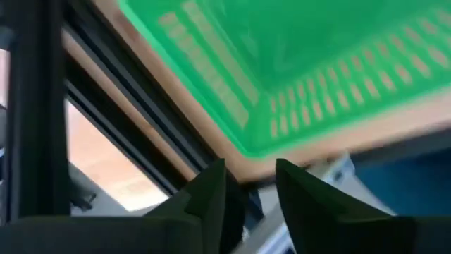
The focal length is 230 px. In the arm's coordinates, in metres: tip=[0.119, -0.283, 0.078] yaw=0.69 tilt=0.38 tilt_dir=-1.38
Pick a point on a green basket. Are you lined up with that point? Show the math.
Green basket: at (292, 67)
Where the gripper would land: (263, 78)
Offset right in the picture ≈ 0.020 m
Offset up in the picture ≈ 0.012 m
Picture right, in the arm's axes = (cos(yaw), sin(yaw)) = (cos(0.69), sin(0.69)) = (0.771, 0.637)
Picture up, in the arm's axes = (-sin(yaw), cos(yaw)) = (-0.637, 0.771)
Move = offset right × picture right + offset up × picture up = 0.020 × (0.771, 0.637) + 0.012 × (-0.637, 0.771) = (0.008, 0.022) m
New position = tip + move = (0.119, -0.283) + (0.008, 0.022) = (0.127, -0.261) m
Distance to move = √(0.008² + 0.022²) = 0.023 m
Lined up (within 0.02 m)? 0.023 ≥ 0.02, so no
